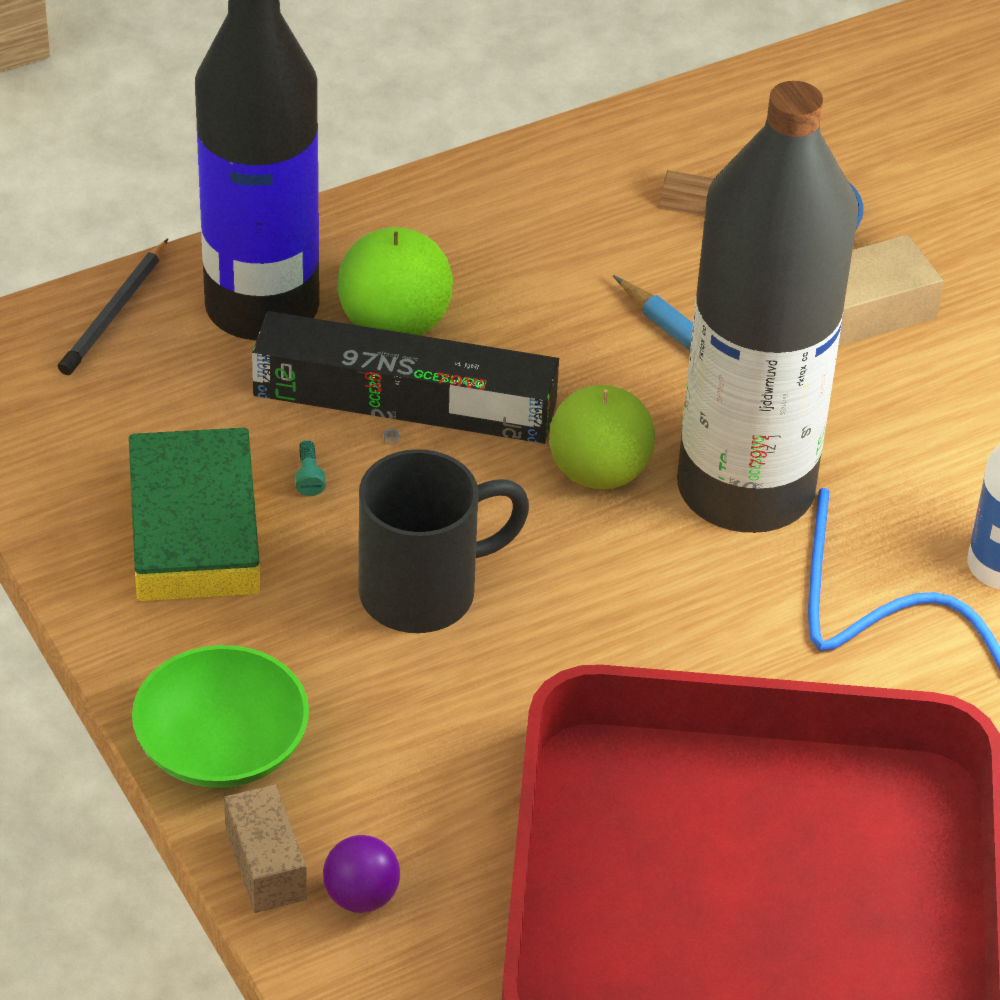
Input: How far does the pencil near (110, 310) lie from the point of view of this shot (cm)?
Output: 209 centimeters
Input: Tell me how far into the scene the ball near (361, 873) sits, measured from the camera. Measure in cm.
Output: 174 centimeters
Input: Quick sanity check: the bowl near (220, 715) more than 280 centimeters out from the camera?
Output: no
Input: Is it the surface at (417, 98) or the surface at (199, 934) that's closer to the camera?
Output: the surface at (199, 934)
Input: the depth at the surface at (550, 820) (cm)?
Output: 182 centimeters
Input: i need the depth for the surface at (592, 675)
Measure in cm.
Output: 184 centimeters
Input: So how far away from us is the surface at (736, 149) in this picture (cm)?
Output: 224 centimeters
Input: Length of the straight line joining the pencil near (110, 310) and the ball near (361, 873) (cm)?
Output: 51 centimeters
